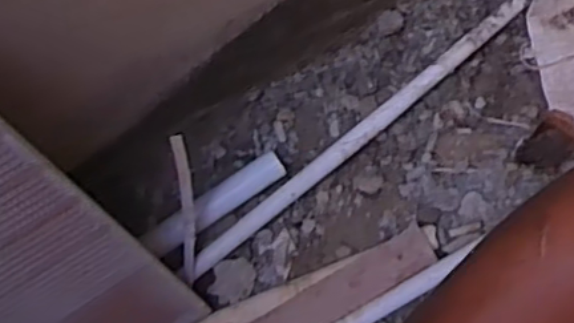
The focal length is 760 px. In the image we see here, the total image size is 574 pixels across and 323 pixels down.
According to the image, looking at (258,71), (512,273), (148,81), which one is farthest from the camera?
(258,71)

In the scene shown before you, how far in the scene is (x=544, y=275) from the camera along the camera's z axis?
28.1 cm

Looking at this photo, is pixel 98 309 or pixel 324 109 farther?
pixel 324 109

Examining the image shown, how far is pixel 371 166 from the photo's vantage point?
678 mm

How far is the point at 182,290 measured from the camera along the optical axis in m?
0.613

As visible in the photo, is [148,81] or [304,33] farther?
[304,33]

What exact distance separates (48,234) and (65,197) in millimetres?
36

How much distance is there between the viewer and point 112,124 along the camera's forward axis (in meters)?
0.578

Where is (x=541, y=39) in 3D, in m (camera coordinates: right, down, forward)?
(0.229, -0.110, 0.665)

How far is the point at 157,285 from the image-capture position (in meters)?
0.588

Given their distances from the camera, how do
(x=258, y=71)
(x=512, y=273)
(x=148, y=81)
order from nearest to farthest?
(x=512, y=273), (x=148, y=81), (x=258, y=71)

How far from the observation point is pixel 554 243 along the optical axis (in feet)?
0.920

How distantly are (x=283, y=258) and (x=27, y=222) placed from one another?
0.807 ft

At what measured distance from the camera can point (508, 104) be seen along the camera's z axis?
65.9cm

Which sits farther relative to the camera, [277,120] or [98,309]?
[277,120]

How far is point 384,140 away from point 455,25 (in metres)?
0.127

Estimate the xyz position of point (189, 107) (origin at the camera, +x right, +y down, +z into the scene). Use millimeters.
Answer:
(-80, -45, 636)

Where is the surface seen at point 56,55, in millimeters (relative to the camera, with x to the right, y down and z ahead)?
(-135, -63, 460)

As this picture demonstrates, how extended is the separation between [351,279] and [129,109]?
0.227 meters

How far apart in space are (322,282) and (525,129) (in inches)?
8.62

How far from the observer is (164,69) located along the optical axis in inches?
21.88

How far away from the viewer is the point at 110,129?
0.583 m

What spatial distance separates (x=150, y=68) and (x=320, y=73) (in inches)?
7.59
